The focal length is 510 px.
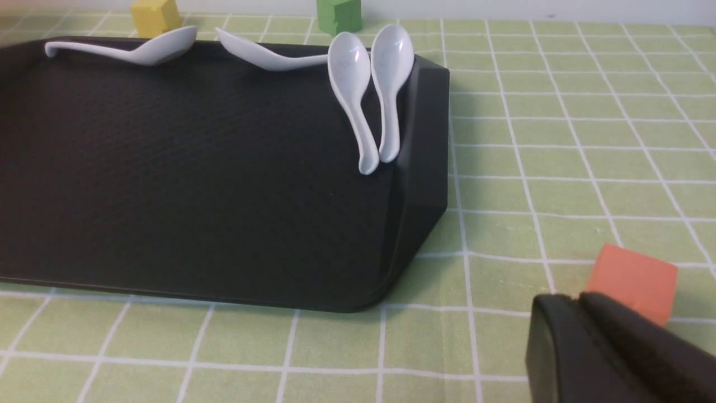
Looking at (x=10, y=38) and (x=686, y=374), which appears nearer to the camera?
(x=686, y=374)

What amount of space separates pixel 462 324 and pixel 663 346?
209 millimetres

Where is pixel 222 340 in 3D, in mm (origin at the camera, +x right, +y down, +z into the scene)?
(-78, 77, 291)

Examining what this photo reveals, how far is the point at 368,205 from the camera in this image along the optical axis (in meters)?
0.357

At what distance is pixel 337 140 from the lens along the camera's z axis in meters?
0.415

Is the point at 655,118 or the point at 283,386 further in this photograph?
the point at 655,118

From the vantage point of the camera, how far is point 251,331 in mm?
294

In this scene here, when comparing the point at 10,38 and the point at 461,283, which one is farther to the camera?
the point at 10,38

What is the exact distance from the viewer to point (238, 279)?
31.2 cm

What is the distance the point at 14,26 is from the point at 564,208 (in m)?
0.644

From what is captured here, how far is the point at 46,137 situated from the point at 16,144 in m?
0.023

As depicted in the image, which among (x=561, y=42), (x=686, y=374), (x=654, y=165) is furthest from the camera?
(x=561, y=42)

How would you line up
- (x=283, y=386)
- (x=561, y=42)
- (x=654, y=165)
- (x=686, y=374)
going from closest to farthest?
(x=686, y=374), (x=283, y=386), (x=654, y=165), (x=561, y=42)

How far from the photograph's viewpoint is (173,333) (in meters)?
0.294

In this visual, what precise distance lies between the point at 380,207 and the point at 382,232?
2.3 centimetres

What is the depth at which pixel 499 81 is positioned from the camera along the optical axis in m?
0.500

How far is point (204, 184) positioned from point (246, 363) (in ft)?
0.496

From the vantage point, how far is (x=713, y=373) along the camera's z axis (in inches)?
3.22

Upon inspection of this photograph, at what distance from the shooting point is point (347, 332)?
0.959ft

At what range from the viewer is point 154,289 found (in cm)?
30.9

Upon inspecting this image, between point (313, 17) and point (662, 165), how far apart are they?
40.4 centimetres

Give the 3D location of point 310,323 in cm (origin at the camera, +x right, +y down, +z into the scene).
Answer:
(-2.9, 7.0, 29.7)

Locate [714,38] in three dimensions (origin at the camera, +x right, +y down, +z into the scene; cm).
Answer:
(39.0, -18.3, 55.4)
